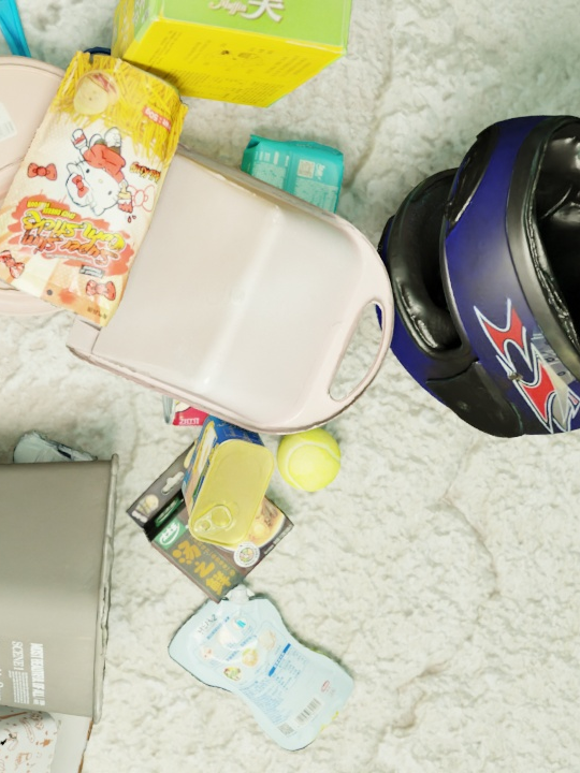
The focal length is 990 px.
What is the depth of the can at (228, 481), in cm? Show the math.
Edges: (245, 429), (204, 542)
Actual size: about 10.9 cm
Apparent size = sqrt((245 - 204)^2 + (542 - 429)^2) = 120 px
Distance = focal length * actual size / apparent size = 990 * 10.9 / 120 = 89.9 cm
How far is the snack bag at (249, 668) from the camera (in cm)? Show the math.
Edges: (199, 608), (329, 724)
Actual size: about 18.2 cm
Apparent size = sqrt((329 - 199)^2 + (724 - 608)^2) = 174 px
Distance = focal length * actual size / apparent size = 990 * 18.2 / 174 = 103.6 cm
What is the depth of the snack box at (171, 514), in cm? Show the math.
Edges: (160, 475), (256, 565)
Actual size: about 13.3 cm
Apparent size = sqrt((256 - 160)^2 + (565 - 475)^2) = 132 px
Distance = focal length * actual size / apparent size = 990 * 13.3 / 132 = 99.8 cm
